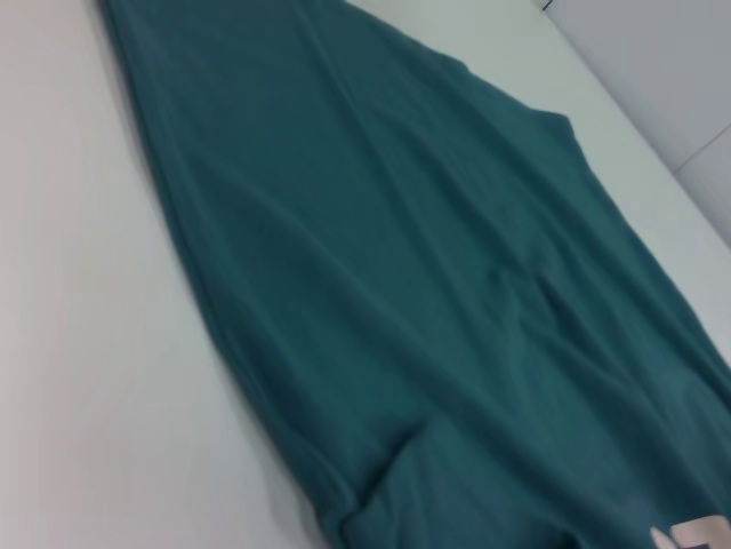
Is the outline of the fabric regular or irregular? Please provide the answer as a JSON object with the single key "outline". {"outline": "irregular"}
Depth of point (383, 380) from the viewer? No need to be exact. 28 centimetres
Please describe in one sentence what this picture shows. The picture shows a wrinkled dark teal piece of fabric, possibly a garment, spread over a pale, smooth surface, with a small part of a light-coloured object visible in the bottom right corner.
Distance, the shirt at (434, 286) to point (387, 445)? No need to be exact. 13 centimetres
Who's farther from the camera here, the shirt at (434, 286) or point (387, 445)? the shirt at (434, 286)
